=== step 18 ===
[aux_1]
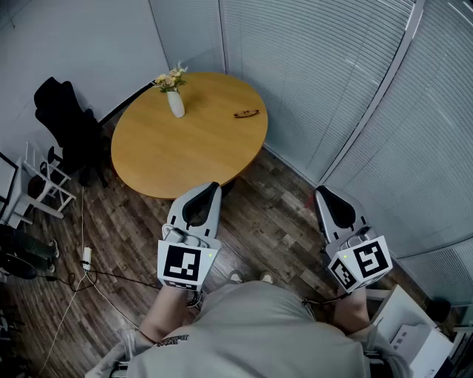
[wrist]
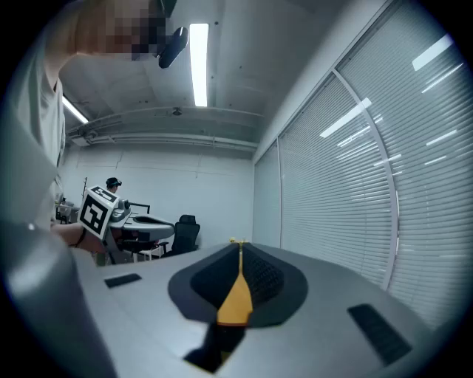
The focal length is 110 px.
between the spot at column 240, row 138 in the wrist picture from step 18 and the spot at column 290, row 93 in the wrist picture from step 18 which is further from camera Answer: the spot at column 240, row 138 in the wrist picture from step 18
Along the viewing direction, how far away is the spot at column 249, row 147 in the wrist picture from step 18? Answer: roughly 251 centimetres
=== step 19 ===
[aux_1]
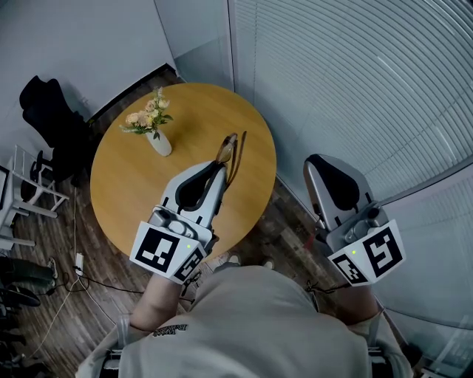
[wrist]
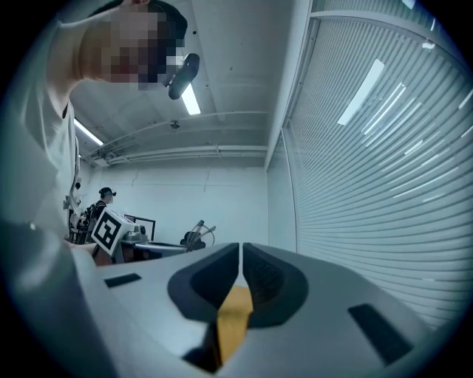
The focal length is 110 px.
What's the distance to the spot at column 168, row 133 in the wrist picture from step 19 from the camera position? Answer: roughly 241 centimetres
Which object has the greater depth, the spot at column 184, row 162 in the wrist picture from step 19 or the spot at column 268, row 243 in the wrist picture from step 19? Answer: the spot at column 184, row 162 in the wrist picture from step 19
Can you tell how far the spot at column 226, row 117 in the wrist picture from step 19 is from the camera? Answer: roughly 232 centimetres
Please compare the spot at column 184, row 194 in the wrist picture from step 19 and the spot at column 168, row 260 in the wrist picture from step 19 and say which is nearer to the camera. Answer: the spot at column 168, row 260 in the wrist picture from step 19
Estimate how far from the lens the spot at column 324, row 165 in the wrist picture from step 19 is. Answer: roughly 51 centimetres
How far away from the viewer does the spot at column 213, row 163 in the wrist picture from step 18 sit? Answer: roughly 275 centimetres
